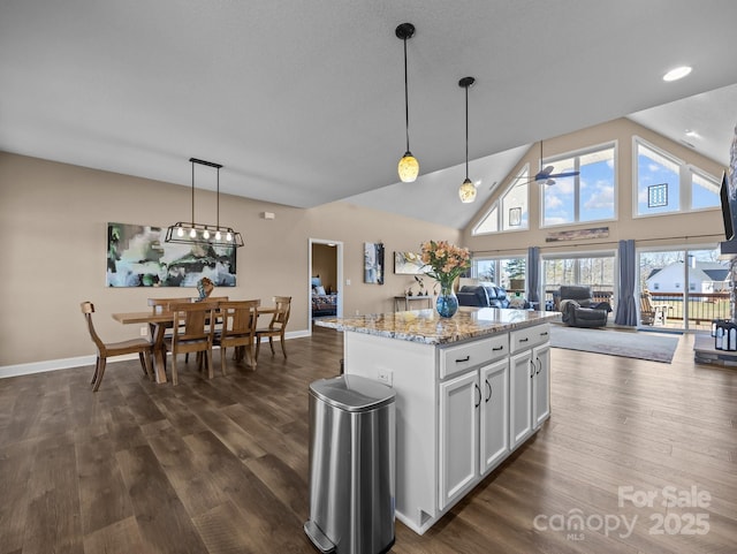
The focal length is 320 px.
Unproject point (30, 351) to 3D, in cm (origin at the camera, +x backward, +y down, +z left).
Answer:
(-402, 93, 421)

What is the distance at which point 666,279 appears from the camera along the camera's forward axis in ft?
25.3

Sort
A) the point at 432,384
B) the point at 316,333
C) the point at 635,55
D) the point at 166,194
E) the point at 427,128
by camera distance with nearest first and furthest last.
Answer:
the point at 432,384 < the point at 635,55 < the point at 427,128 < the point at 166,194 < the point at 316,333

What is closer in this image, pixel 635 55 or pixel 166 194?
pixel 635 55

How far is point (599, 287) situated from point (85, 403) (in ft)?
34.6

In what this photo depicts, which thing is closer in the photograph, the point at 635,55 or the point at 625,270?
the point at 635,55

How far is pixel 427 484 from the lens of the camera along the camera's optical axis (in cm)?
153

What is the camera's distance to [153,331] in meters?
3.97

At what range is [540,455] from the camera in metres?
2.18

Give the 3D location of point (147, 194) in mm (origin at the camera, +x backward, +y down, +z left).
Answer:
(-4828, -1242, 3303)

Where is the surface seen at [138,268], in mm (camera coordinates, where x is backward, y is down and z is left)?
(-4738, -118, 3377)

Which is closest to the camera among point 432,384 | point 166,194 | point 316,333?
point 432,384

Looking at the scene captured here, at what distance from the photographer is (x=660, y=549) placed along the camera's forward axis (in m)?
1.41

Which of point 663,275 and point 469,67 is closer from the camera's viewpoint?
point 469,67

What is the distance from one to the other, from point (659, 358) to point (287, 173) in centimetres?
594

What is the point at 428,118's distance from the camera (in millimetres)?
2986

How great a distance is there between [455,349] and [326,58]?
206 centimetres

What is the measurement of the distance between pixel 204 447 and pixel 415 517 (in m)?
1.57

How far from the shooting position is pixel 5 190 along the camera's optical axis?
3848 millimetres

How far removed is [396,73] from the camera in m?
2.34

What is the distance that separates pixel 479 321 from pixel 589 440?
1291 millimetres

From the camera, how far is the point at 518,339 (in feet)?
7.03

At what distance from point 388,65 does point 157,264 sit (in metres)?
4.45
